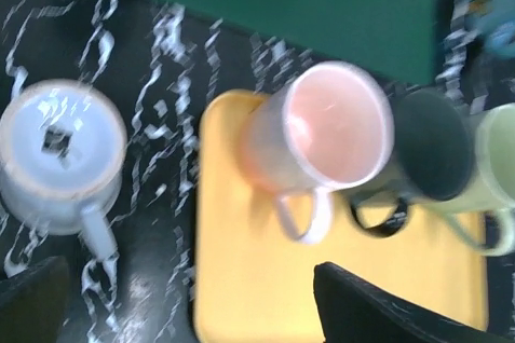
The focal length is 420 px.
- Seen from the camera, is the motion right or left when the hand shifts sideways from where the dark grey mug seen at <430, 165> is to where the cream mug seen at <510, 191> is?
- Right
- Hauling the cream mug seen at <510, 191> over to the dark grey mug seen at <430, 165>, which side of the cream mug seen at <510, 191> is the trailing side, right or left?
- Right
